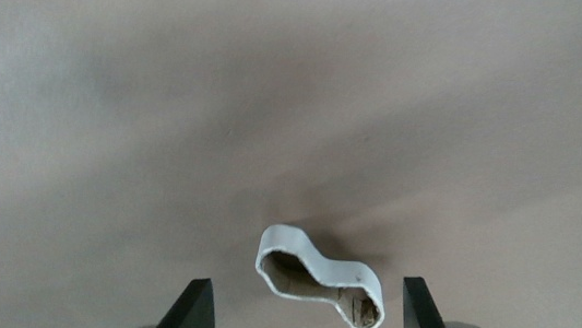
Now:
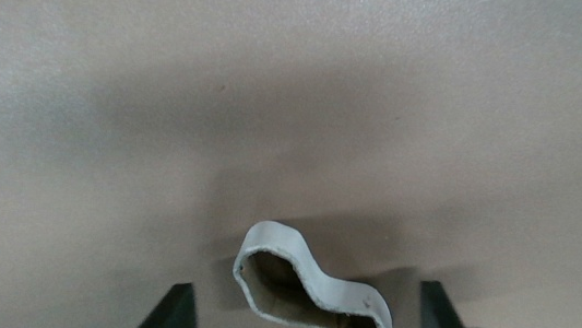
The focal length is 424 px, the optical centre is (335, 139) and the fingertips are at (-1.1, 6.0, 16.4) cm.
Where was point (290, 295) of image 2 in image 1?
[301, 276]
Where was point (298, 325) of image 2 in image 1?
[309, 298]
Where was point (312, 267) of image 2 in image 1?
[315, 255]
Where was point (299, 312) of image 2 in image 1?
[309, 288]
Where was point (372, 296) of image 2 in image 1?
[363, 271]
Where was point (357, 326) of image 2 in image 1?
[353, 293]
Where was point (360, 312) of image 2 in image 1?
[354, 284]
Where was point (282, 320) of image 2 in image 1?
[296, 297]
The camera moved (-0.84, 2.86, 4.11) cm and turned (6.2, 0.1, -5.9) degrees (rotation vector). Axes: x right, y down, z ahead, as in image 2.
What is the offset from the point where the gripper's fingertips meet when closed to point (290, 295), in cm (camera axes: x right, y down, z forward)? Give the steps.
Match in image 1: (301, 276)
Lens distortion: small
Without the rotation = (301, 276) rotated by (-6.2, -0.1, 5.9) degrees = (282, 324)
Shift in y = 324 − 295 = 29 px
Pixels from centre = 324 − 139 = 185 px
Depth = (focal length × move down − pixels from centre × move ahead) / shift = (424 × 2.86 − 185 × 4.11) / 29 = (1212.64 − 760.35) / 29 = 452.29 / 29 = 15.6 cm
Right of the camera = (x − centre x) × depth / focal length = (290 − 335) × 15.6 / 424 = -1.7 cm
Down from the camera = (y − centre y) × depth / focal length = (295 − 139) × 15.6 / 424 = 5.7 cm
From the fingertips = (right, down, depth) − fingertips = (-1.7, 5.7, 15.6) − (-1.1, 6.0, 16.4) = (-0.6, -0.3, -0.8) cm
Would the fingertips close on that exact spot? yes
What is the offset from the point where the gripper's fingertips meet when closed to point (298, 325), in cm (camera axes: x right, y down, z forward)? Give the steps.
Match in image 1: (309, 298)
Lens distortion: small
Without the rotation = (309, 298) rotated by (-6.2, -0.1, 5.9) degrees = (288, 349)
Shift in y = 349 − 325 = 24 px
Pixels from centre = 349 − 139 = 210 px
Depth = (focal length × move down − pixels from centre × move ahead) / shift = (424 × 2.86 − 210 × 4.11) / 24 = (1212.64 − 863.1) / 24 = 349.54 / 24 = 14.6 cm
Right of the camera = (x − centre x) × depth / focal length = (298 − 335) × 14.6 / 424 = -1.3 cm
Down from the camera = (y − centre y) × depth / focal length = (325 − 139) × 14.6 / 424 = 6.4 cm
From the fingertips = (right, down, depth) − fingertips = (-1.3, 6.4, 14.6) − (-1.1, 6.0, 16.4) = (-0.2, 0.4, -1.8) cm
Would the fingertips close on that exact spot? yes
